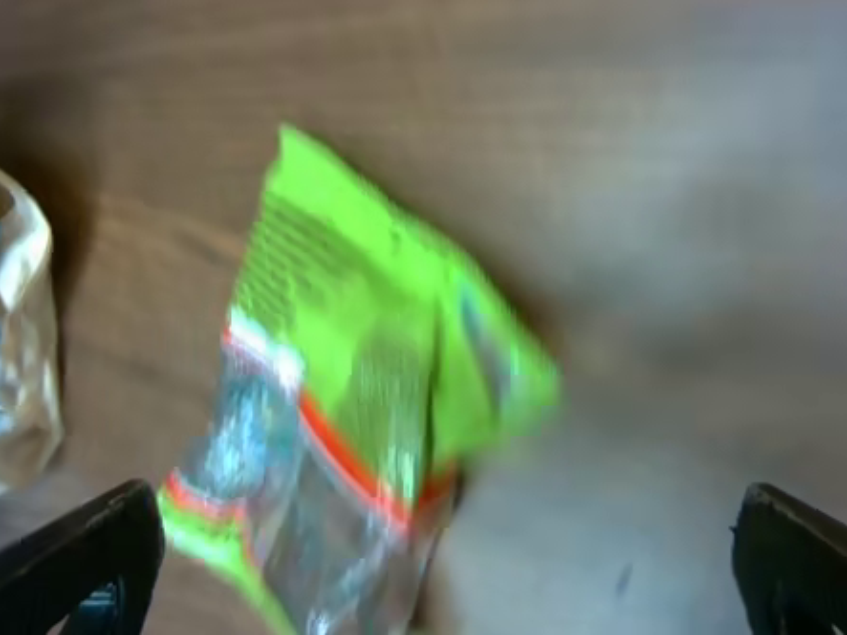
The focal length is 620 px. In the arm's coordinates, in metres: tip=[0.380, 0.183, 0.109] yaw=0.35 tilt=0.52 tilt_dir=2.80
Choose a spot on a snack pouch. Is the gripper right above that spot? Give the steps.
Snack pouch: pixel (387, 366)
Where the gripper would land: (591, 359)
Offset right in the picture: about -0.060 m
Offset up in the picture: about -0.001 m
Picture right, in the arm's axes = (cos(yaw), sin(yaw)) = (cos(0.35), sin(0.35)) = (0.939, 0.343)
Picture up, in the arm's axes = (-sin(yaw), cos(yaw)) = (-0.343, 0.939)
Move = offset right * picture right + offset up * picture up = -0.060 * (0.939, 0.343) + (-0.001) * (-0.343, 0.939) = (-0.056, -0.022) m
Goal = tip + move = (0.380, 0.183) + (-0.056, -0.022) = (0.324, 0.161) m
Distance to move = sqrt((-0.056)^2 + (-0.022)^2) = 0.060 m
Lined up (within 0.02 m)? 0.060 >= 0.02, so no
